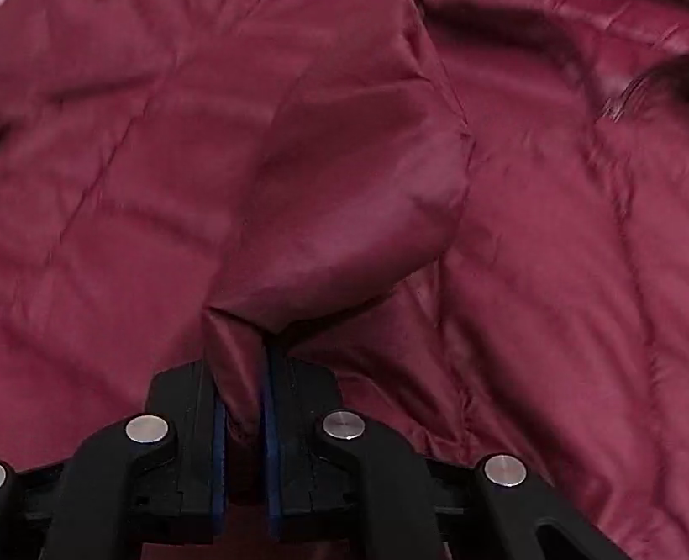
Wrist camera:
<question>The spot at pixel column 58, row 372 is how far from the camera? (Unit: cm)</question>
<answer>The camera is 13.4 cm from the spot at pixel column 58, row 372.</answer>
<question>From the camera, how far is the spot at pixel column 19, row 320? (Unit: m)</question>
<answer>Its depth is about 0.145 m.</answer>
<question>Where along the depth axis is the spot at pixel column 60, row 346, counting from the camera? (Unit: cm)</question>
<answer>It's 13.9 cm away.</answer>
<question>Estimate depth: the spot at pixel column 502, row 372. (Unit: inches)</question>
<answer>Looks like 5.3 in.</answer>
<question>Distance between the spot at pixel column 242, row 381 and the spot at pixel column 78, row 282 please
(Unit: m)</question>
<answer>I get 0.096 m.</answer>
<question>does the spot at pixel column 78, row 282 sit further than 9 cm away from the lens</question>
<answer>yes</answer>
